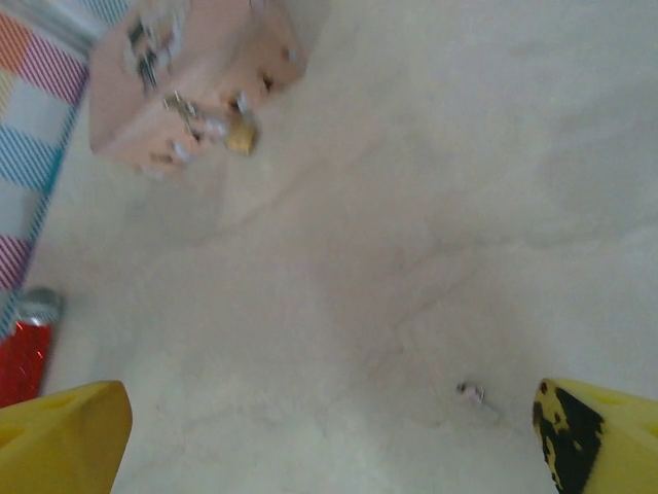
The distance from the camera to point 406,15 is 374 millimeters.
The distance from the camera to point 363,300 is 324 millimeters.
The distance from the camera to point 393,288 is 313 millimeters.
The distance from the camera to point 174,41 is 412 millimeters.
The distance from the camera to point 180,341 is 418 millimeters.
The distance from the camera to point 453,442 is 264 millimeters.
